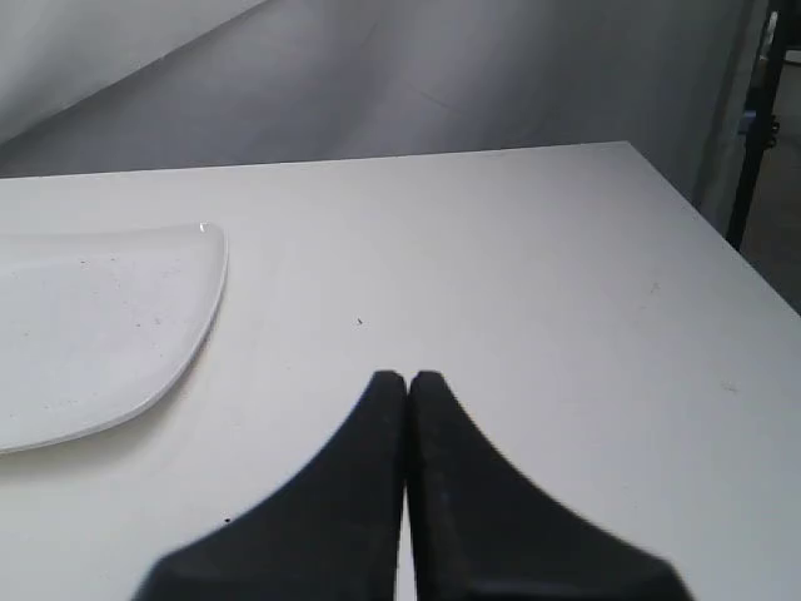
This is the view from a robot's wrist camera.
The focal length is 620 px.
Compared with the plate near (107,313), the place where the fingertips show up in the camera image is lower.
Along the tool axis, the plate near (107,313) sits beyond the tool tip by 30.8 centimeters.
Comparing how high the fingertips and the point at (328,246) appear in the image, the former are lower.
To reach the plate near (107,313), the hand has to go left.
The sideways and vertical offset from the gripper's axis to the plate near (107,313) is 20.6 centimeters left and 10.7 centimeters down.
